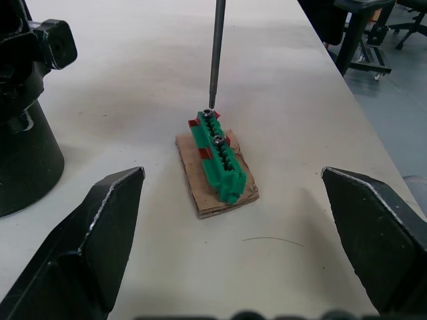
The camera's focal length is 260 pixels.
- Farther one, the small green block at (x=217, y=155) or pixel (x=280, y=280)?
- the small green block at (x=217, y=155)
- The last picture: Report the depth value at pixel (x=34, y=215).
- 10.2 cm
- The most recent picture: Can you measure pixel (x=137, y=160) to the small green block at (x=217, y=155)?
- 4.1 cm
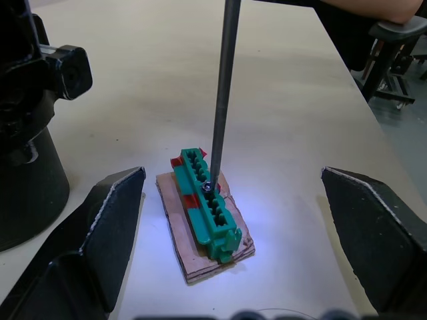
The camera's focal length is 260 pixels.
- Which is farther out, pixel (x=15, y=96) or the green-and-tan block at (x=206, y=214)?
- the green-and-tan block at (x=206, y=214)
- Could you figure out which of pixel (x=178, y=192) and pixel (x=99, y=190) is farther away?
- pixel (x=178, y=192)
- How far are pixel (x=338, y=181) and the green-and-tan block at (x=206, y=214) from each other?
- 4.7 cm
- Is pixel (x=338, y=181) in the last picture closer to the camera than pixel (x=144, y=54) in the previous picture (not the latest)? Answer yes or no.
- yes
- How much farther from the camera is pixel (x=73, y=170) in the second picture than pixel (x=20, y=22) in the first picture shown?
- 5.2 cm
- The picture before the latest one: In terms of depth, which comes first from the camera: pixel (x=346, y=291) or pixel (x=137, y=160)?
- pixel (x=346, y=291)
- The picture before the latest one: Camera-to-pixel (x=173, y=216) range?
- 10.3 cm
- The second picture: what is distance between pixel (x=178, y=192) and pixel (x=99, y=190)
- 4.2 cm
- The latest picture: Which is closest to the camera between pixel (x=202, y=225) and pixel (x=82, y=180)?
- pixel (x=202, y=225)
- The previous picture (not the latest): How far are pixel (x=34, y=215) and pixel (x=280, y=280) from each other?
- 9.4 cm
